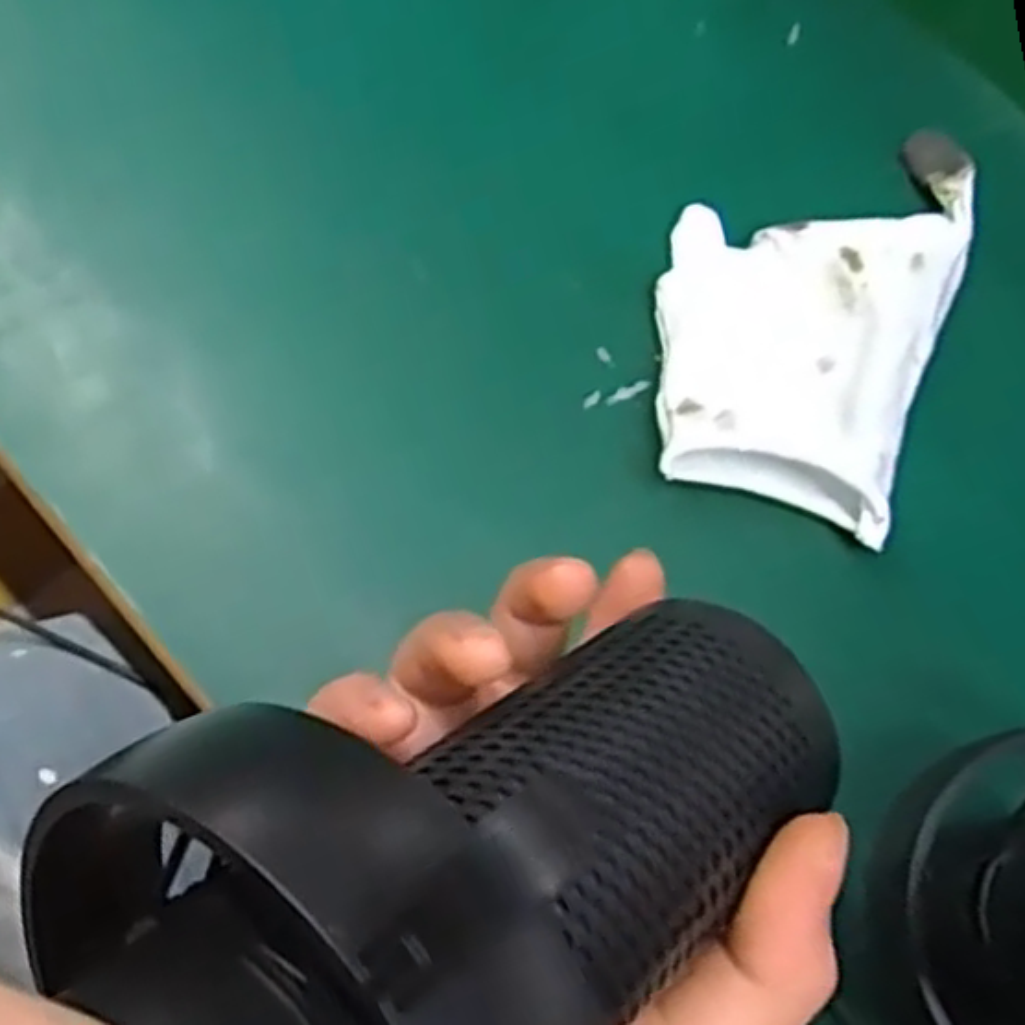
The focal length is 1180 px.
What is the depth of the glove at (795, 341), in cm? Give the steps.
Opposite edges: (949, 137), (668, 479)
Actual size ≈ 14.3 cm
Size in pixels = √((949 − 668)² + (479 − 137)²) = 443 px
Depth = focal length × actual size ÷ size in pixels = 1180 × 14.3 ÷ 443 = 38.1 cm
